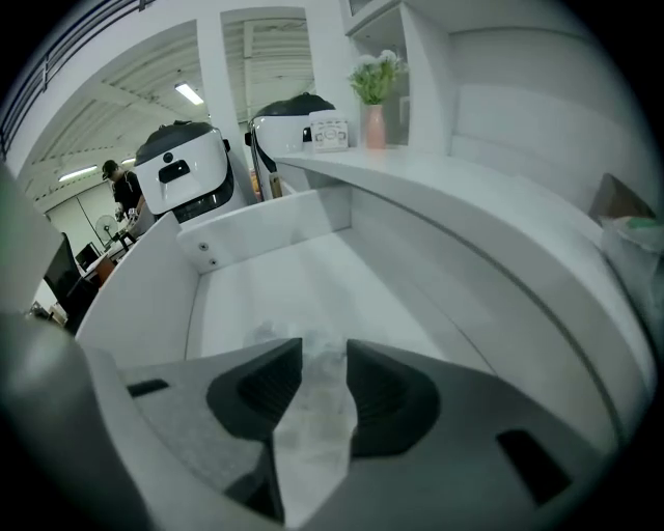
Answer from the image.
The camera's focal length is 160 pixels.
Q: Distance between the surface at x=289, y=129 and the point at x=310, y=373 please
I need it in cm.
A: 99.7
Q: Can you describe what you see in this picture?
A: My gripper's dark jaws are in front of a white drawer or tray-like compartment beside a curved white shelf with flowers in a pink vase, with white-and-black appliance-like machines and a person in the background.
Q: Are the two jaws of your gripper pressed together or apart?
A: They are apart, with a gap between them.
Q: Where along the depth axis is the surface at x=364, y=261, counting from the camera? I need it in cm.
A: 21.8
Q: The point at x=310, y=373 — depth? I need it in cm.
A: 12.0
